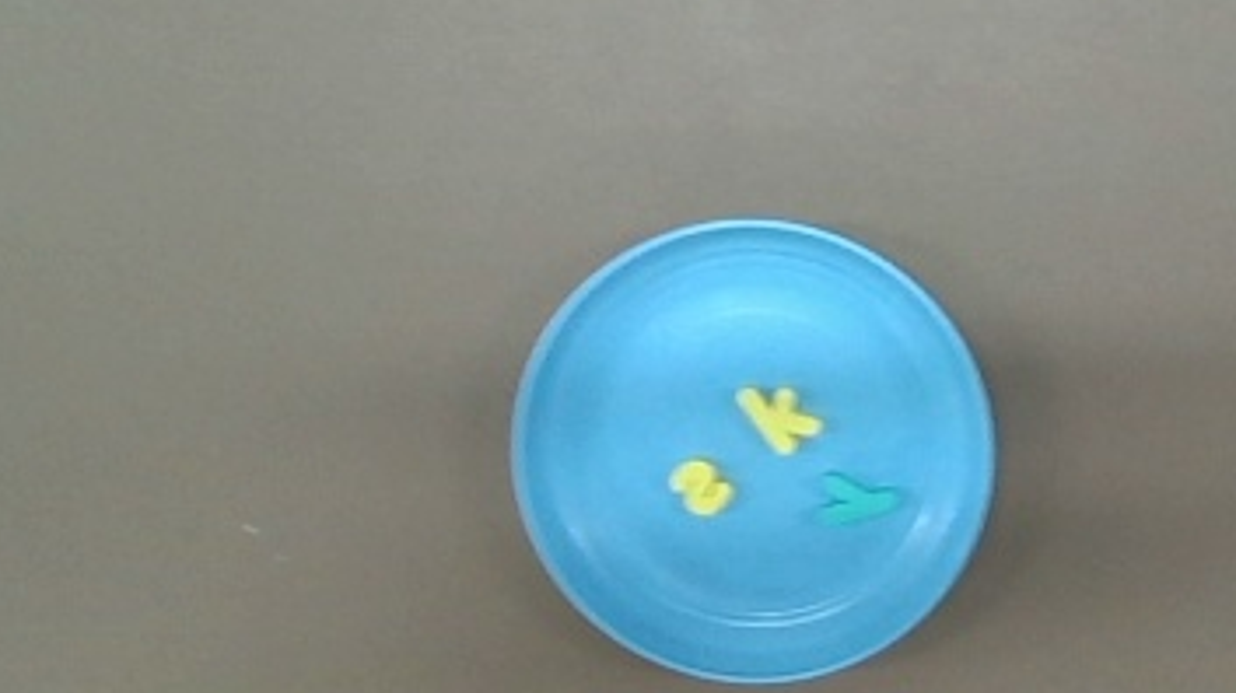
(1) How wide should I open the fingers to get around the blue plate near (754, 446)?
Solution: 0.198 m
(2) What's the depth of the blue plate near (754, 446) in this frame?
Solution: 0.579 m
